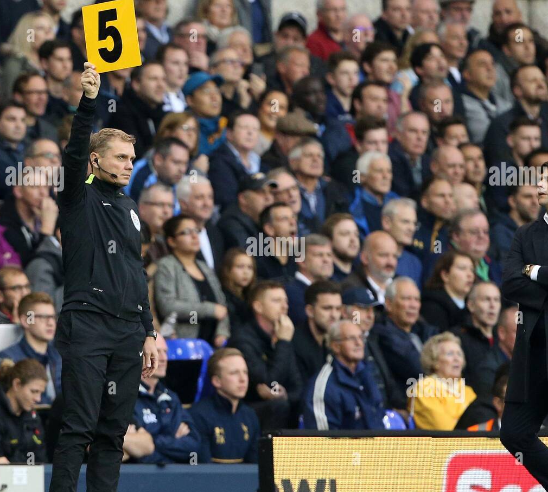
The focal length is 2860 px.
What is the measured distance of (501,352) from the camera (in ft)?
74.4

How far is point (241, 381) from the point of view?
19.5 meters

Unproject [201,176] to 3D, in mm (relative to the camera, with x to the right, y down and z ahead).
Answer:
(-585, -565, 23116)

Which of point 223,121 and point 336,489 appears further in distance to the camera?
point 223,121

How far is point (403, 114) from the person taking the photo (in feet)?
86.5

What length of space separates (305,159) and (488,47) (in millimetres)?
5981

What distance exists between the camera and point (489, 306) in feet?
74.4

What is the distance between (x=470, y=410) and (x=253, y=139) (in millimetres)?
4851

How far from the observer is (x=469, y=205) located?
82.7 ft

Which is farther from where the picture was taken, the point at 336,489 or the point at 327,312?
the point at 327,312

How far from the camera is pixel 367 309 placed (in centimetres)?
2178

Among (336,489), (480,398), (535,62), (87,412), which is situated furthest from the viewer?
(535,62)

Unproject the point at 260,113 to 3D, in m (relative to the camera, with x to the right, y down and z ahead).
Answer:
(-0.12, -1.18, 25.39)

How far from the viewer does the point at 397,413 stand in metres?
20.8

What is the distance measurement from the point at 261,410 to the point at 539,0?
12.6m

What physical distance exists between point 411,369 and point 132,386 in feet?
27.9

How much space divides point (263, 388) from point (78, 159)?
7.87 m

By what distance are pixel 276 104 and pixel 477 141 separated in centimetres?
330

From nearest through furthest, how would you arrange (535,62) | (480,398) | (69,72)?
1. (480,398)
2. (69,72)
3. (535,62)

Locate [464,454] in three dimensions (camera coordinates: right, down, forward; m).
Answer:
(1.05, 1.15, 15.79)

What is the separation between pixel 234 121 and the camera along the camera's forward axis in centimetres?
2425

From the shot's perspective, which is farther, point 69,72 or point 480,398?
point 69,72

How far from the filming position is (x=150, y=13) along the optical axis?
26.0 meters
